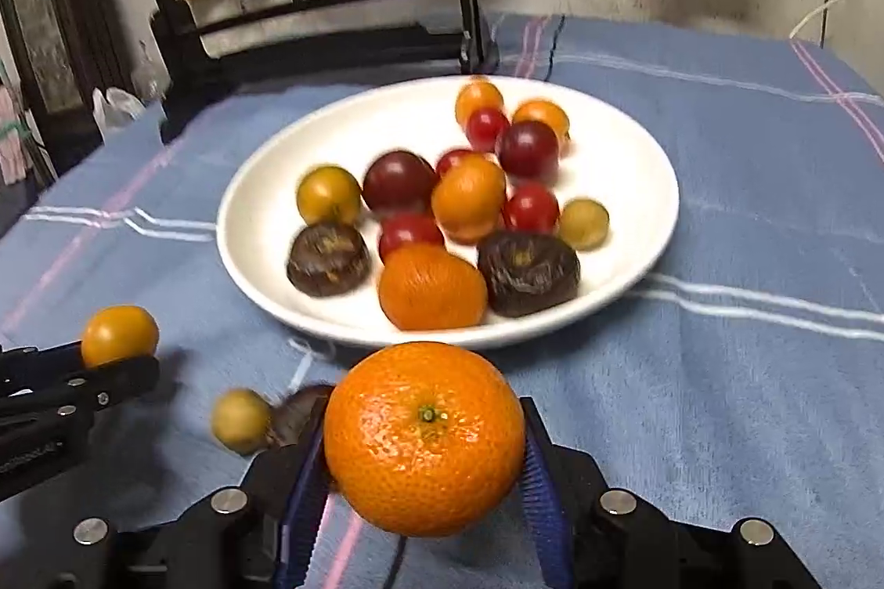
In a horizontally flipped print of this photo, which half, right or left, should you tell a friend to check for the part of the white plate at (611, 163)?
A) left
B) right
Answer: A) left
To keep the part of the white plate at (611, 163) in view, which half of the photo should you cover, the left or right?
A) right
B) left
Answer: B) left
